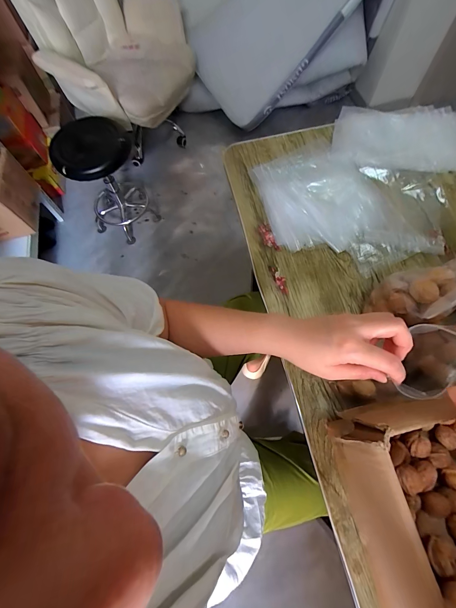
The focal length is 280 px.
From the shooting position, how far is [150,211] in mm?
1611

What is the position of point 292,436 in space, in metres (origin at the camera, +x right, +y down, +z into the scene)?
(0.173, 0.355, 0.741)

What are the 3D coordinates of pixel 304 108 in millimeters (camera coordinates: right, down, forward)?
(484, -1234, 1750)

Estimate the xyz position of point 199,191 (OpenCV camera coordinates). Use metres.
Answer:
(-0.169, -0.674, 1.655)

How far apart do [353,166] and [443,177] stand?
192mm

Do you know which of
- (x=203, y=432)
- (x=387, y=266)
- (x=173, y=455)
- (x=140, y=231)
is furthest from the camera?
(x=140, y=231)

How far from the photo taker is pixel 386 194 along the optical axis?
0.597m

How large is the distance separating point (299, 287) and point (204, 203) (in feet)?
4.078

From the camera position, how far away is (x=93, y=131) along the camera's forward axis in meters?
1.173

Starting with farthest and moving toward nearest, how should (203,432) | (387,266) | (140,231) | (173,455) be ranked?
(140,231) > (387,266) > (203,432) > (173,455)

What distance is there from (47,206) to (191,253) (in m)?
0.908

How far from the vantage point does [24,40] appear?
6.292 ft

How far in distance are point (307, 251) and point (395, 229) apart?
18.1 cm

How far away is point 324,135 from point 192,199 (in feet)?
3.591

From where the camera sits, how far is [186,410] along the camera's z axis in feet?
0.957

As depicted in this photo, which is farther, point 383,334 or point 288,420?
point 288,420

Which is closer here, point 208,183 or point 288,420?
point 288,420

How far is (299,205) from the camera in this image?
58.7cm

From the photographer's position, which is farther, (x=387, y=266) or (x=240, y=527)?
(x=387, y=266)

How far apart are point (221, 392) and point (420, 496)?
307 mm

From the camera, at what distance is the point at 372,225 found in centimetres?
56.3

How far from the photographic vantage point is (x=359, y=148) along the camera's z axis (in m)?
0.628

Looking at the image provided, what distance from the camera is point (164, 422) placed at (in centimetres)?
27.3
